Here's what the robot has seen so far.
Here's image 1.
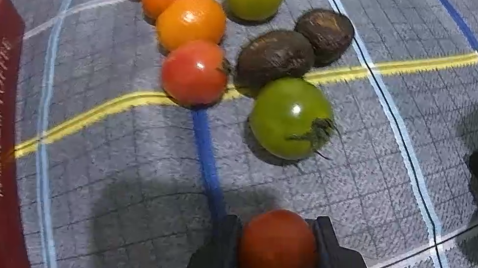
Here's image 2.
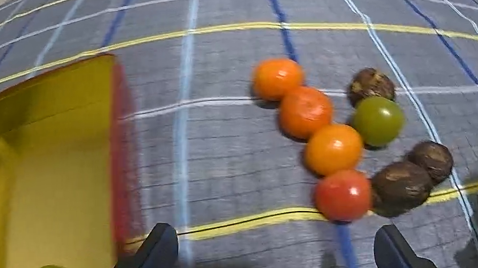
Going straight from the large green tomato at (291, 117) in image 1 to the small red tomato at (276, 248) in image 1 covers 5 centimetres.
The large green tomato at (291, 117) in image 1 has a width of 3 centimetres.
